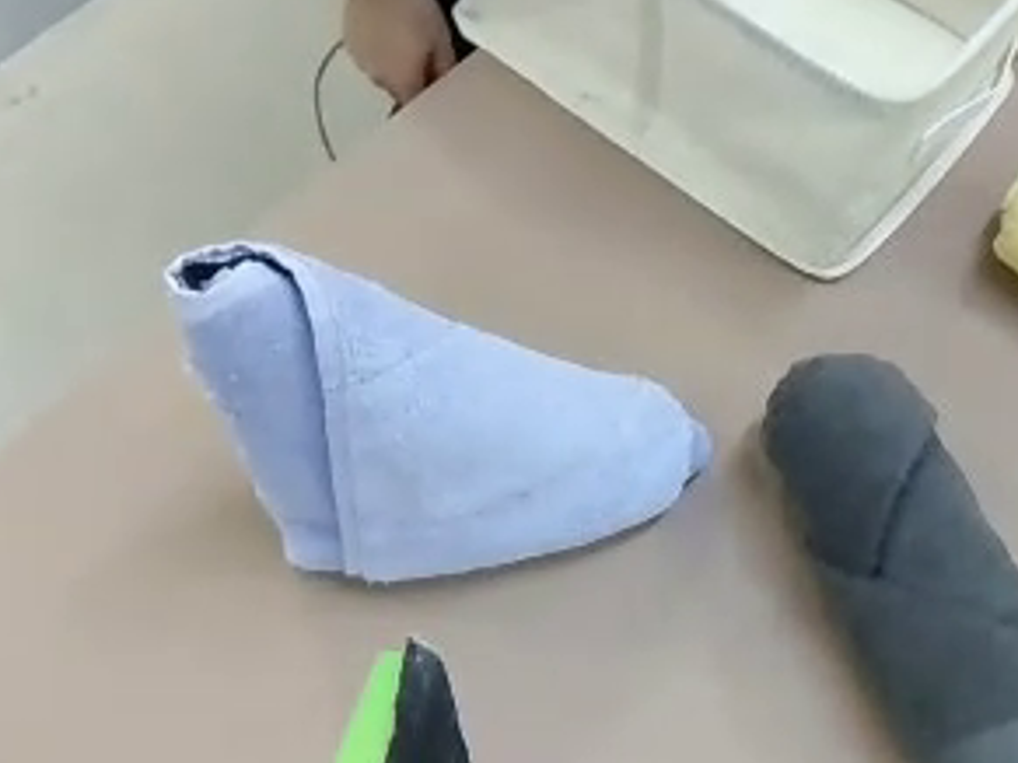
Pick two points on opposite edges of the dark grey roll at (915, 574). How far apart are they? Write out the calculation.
True size: about 7.6 cm
Opposite edges: (840, 620), (993, 527)
Apparent size = sqrt((993 - 840)^2 + (620 - 527)^2) = 179 px
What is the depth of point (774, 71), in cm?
57.3
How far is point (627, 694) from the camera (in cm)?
53.4
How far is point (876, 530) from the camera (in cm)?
52.0
